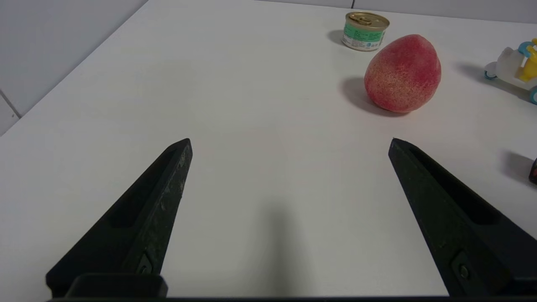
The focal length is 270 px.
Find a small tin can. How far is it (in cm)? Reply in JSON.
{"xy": [365, 29], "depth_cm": 38.6}
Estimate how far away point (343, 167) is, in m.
0.235
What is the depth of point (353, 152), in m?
0.250
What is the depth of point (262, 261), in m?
0.173
